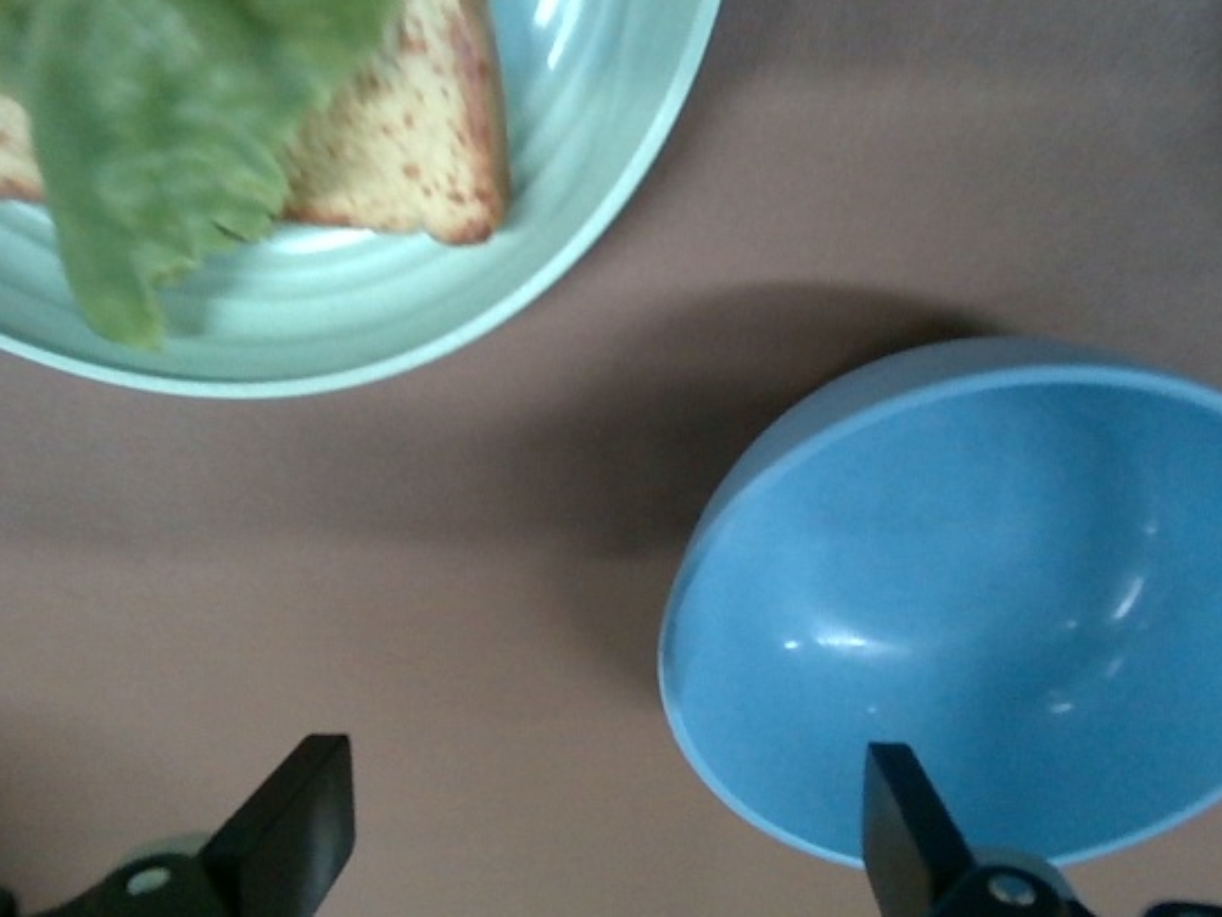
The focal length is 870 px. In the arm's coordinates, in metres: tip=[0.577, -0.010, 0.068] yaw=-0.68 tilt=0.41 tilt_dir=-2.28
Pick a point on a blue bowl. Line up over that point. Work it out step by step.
Blue bowl: at (1048, 563)
Spot straight below the gripper: (627, 560)
Error right in the image: about 0.108 m
Error up in the image: about 0.003 m
Image right, in the arm's axes = (cos(yaw), sin(yaw)) = (cos(-0.68), sin(-0.68)) = (0.778, -0.629)
Image up, in the arm's axes = (-sin(yaw), cos(yaw)) = (0.629, 0.778)
Move = error right * image right + error up * image up = 0.108 * (0.778, -0.629) + 0.003 * (0.629, 0.778) = (0.086, -0.066) m
New position = tip + move = (0.577, -0.010) + (0.086, -0.066) = (0.663, -0.076) m
Length of the move = sqrt(0.086^2 + (-0.066)^2) = 0.108 m
Lined up before moving (within 0.02 m)? 0.108 >= 0.02, so no
